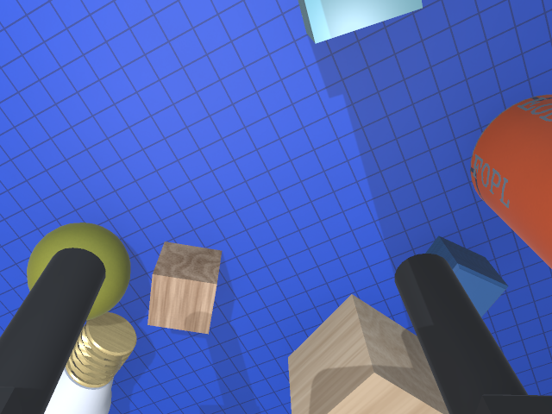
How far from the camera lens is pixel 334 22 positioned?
149 mm

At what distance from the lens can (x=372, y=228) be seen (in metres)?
0.221

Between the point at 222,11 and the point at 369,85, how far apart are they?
0.065 metres

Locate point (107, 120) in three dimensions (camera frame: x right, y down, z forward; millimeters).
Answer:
(-71, -37, 195)

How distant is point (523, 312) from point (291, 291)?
0.118 metres

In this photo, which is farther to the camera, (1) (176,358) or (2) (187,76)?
(1) (176,358)

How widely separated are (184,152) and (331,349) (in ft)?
0.376

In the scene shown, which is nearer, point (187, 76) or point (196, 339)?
point (187, 76)

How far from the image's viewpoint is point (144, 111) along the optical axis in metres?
0.194

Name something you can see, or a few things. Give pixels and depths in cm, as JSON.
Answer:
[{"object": "bulb", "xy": [93, 366], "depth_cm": 21.1}, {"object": "cube", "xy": [362, 367], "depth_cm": 19.7}, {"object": "ball", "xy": [91, 242], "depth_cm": 18.9}, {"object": "block", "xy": [184, 287], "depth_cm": 20.0}]

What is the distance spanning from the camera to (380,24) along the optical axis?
182 mm

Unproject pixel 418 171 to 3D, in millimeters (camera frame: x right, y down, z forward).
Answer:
(62, -16, 209)

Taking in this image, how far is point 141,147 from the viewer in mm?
201

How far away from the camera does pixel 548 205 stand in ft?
0.491

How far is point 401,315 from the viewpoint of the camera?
24.3cm

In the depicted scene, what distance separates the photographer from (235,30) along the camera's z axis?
0.181 metres

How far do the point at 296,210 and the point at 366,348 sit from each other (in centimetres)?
6.7
